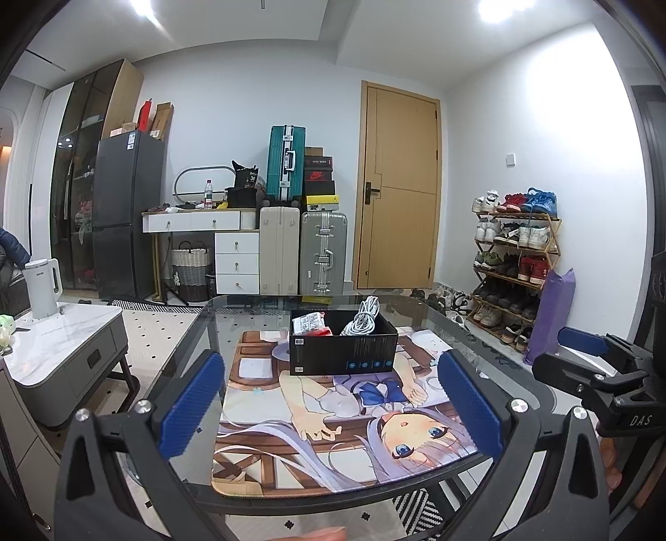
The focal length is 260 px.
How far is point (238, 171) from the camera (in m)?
1.736
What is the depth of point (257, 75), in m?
1.864
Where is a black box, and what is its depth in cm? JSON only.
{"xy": [371, 353], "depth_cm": 40.2}
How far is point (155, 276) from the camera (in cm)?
186.4
